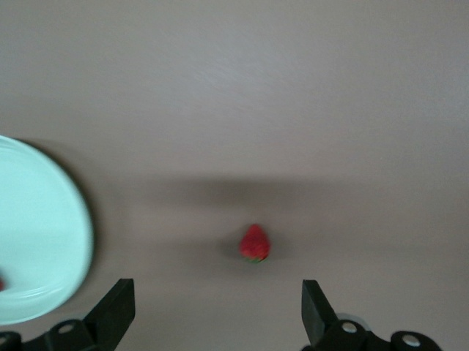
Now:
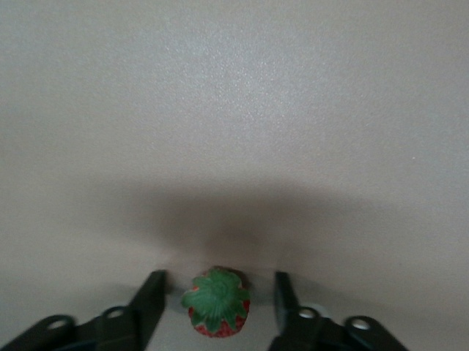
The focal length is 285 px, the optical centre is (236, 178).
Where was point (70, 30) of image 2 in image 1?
[203, 130]
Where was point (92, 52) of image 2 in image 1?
[216, 138]
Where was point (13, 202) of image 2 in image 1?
[187, 219]
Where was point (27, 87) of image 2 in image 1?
[186, 161]
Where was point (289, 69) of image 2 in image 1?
[312, 128]
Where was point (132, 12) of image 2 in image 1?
[232, 116]
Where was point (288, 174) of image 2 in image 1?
[320, 178]
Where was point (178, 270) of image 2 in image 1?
[275, 235]
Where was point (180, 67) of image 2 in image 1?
[260, 138]
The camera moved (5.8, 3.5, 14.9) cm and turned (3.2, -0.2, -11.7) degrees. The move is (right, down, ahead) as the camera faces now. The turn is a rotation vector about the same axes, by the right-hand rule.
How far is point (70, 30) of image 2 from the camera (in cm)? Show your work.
In image 1: (203, 130)
Lens distortion: small
Corrected for the turn = (203, 130) rotated by (-3.2, 0.2, 11.7) degrees = (213, 141)
Disparity in x = 213 - 70 = 143 px
Pixels from centre = 213 - 236 = -23 px
Depth = (focal length × move right - pixels from centre × move ahead) / disparity = (285 × 5.8 - (-23) × 14.9) / 143 = (1653 - (-342.7)) / 143 = 1995.7 / 143 = 14.0 cm
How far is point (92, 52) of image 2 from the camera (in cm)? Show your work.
In image 1: (216, 138)
Lens distortion: small
Corrected for the turn = (216, 138) rotated by (-3.2, 0.2, 11.7) degrees = (224, 151)
Disparity in x = 224 - 92 = 132 px
Pixels from centre = 224 - 236 = -12 px
Depth = (focal length × move right - pixels from centre × move ahead) / disparity = (285 × 5.8 - (-12) × 14.9) / 132 = (1653 - (-178.8)) / 132 = 1831.8 / 132 = 13.9 cm
